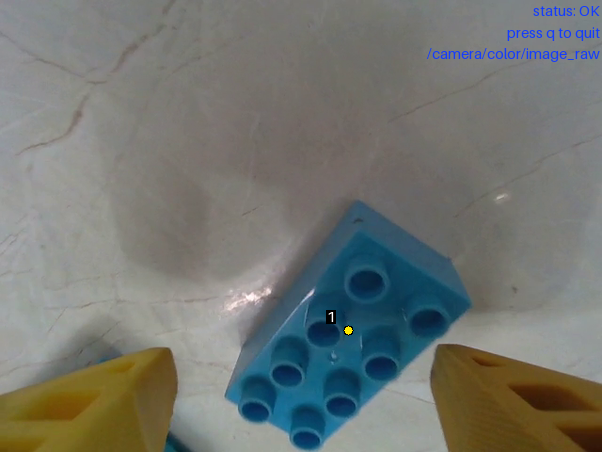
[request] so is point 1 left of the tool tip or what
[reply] No
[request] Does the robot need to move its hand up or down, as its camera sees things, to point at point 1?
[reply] Up
